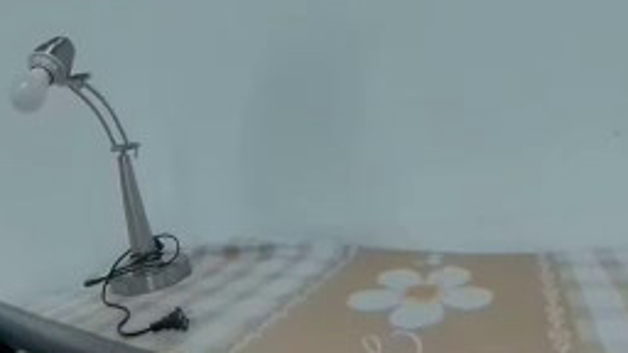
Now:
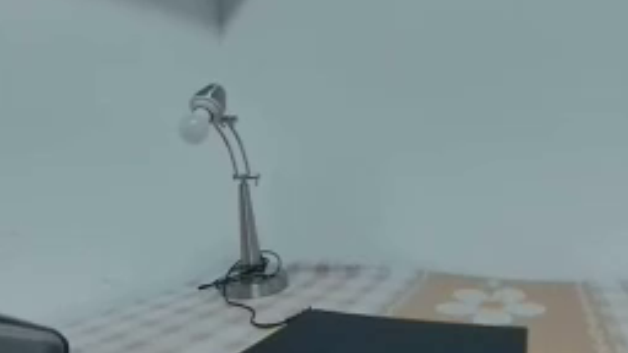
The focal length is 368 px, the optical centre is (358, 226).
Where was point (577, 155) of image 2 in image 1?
[535, 90]
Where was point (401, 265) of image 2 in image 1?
[325, 242]
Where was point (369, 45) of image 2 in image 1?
out of view
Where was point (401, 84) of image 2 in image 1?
[310, 18]
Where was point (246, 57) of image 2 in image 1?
[143, 12]
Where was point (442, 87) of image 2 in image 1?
[359, 16]
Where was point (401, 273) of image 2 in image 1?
[322, 251]
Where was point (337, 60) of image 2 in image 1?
out of view
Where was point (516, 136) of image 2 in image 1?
[454, 70]
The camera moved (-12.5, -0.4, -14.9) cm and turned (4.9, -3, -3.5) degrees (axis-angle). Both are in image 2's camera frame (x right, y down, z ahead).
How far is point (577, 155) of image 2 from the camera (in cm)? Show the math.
In image 1: (535, 90)
Lens distortion: too large to triangulate
Estimated depth ≈ 65.1 cm
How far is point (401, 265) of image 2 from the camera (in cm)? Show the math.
In image 1: (325, 242)
Lens distortion: small
Without the rotation = (325, 242) rotated by (-4.9, 3, 3.5) degrees = (342, 272)
Parallax in x = 342 - 401 = -59 px
Pixels from centre = 342 - 358 = -16 px
Depth = (focal length · move right - pixels from centre · move ahead) / parallax = (368 · (-12.5) - (-16) · (-14.9)) / (-59) = (-4600 - 238.4) / (-59) = -4838.4 / (-59) = 82.0 cm
